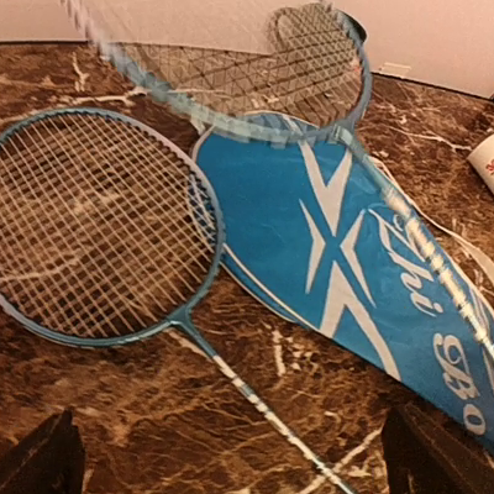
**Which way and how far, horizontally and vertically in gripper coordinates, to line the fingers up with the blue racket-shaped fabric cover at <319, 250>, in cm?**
8.2 to the right, 10.0 down

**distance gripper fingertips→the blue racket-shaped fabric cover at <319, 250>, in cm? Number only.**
30.0

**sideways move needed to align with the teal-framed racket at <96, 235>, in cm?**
10.9 to the left

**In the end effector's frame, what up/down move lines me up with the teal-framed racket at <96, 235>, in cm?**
6.7 down

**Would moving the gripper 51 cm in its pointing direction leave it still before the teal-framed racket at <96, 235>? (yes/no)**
no

